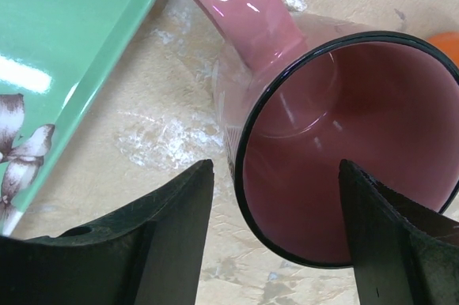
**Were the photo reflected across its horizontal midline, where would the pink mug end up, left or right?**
right

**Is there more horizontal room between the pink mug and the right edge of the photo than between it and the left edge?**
no

